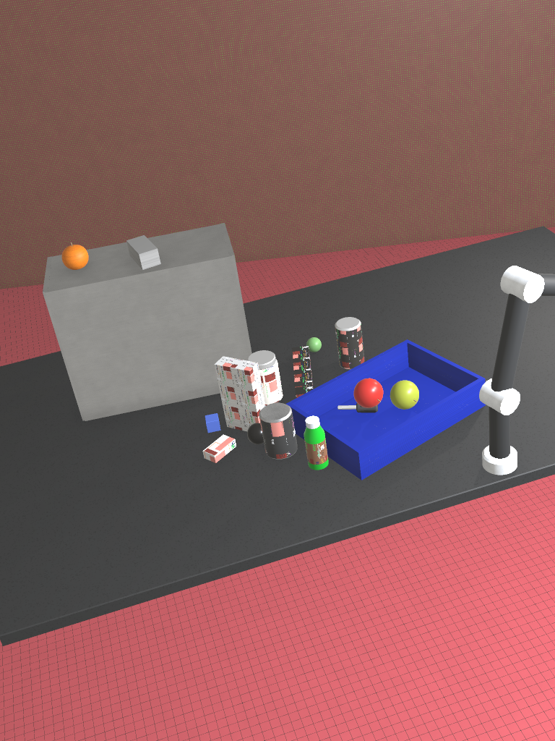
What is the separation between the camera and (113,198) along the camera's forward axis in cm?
467.5

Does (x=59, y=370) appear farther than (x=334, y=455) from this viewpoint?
Yes

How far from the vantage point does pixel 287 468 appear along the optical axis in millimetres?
1964

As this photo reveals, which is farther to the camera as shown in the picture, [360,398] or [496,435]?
[360,398]

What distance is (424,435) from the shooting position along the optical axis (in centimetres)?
196.8

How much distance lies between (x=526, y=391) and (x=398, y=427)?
1.237ft

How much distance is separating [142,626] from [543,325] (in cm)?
149.5

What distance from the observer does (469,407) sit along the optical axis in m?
2.027

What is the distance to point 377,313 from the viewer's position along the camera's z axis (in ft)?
8.179

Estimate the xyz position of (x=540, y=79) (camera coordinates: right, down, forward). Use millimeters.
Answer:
(1272, -1408, 4279)

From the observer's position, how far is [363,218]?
4.693m

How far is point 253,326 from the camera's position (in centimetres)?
252.8

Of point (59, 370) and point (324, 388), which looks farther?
point (59, 370)

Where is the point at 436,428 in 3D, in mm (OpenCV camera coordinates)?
(356, 129, 1982)

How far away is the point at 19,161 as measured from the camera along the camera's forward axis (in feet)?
15.029

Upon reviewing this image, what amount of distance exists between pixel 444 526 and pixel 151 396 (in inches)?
47.02

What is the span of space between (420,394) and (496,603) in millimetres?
852

